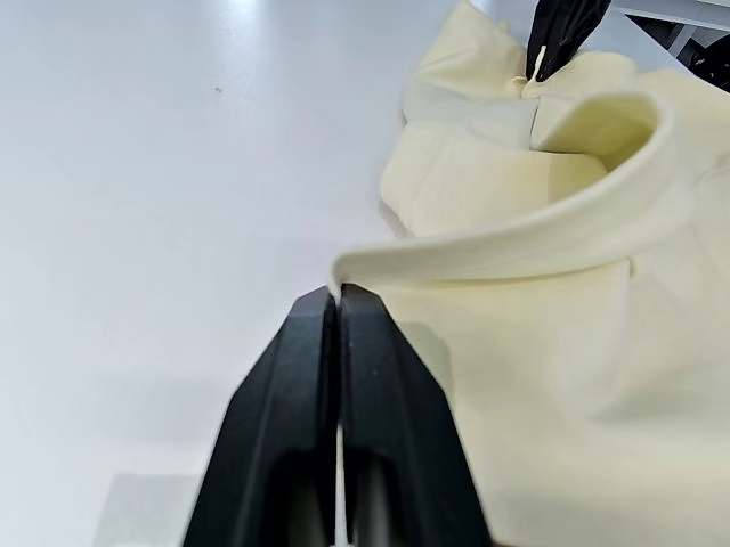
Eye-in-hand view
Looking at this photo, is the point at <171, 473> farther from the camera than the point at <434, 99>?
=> No.
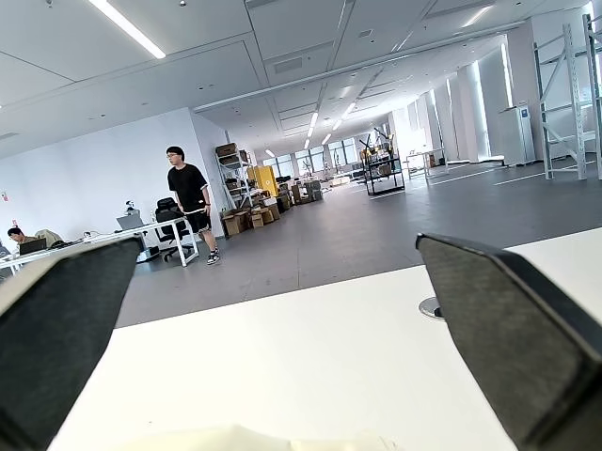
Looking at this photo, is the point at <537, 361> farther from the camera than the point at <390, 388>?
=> No.
